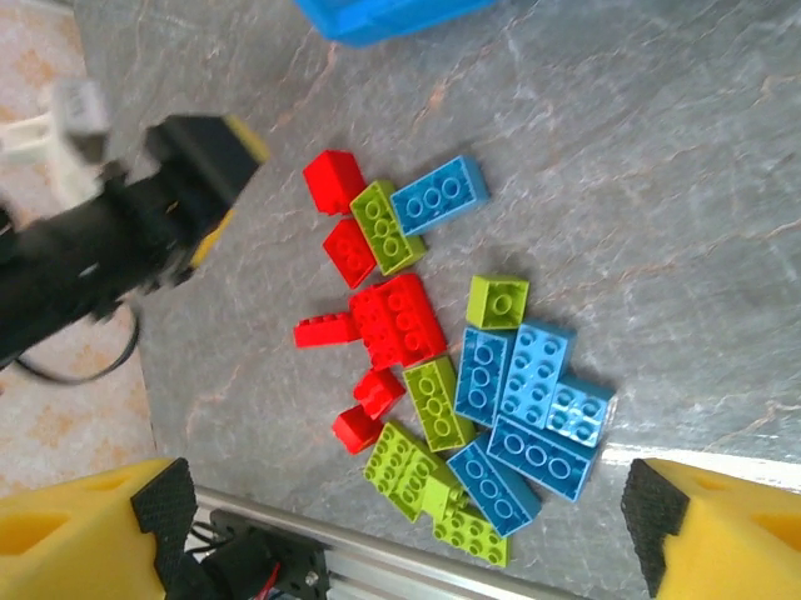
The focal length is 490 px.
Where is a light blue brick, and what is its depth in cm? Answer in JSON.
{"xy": [546, 456], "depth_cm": 31.0}
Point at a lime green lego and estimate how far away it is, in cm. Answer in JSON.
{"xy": [396, 250], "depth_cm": 36.0}
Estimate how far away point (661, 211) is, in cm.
27.2
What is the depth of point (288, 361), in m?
0.488
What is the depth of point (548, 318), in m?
0.320
